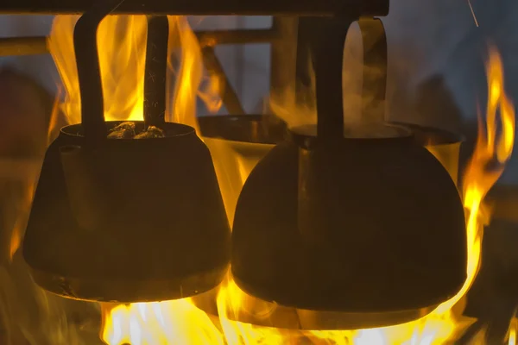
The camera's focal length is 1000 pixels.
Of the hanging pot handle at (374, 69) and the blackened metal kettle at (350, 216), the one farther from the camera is the hanging pot handle.
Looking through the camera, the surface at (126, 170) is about 87.0 cm away.
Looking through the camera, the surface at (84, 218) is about 86.7 cm away.
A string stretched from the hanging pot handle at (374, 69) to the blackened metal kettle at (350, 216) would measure 23.0 cm.
